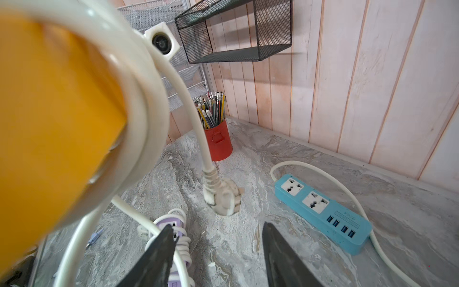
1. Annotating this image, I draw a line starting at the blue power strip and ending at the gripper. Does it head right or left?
left
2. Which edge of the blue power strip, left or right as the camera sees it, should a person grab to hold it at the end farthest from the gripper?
right
